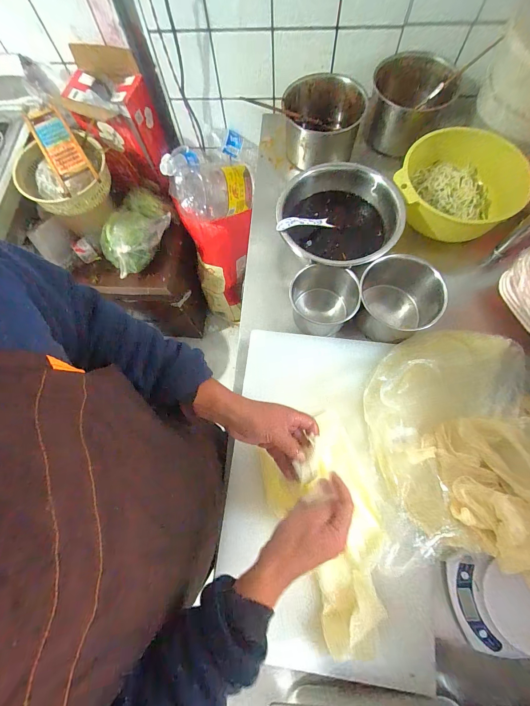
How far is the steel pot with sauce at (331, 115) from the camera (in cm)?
78.4
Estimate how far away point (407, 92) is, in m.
0.701
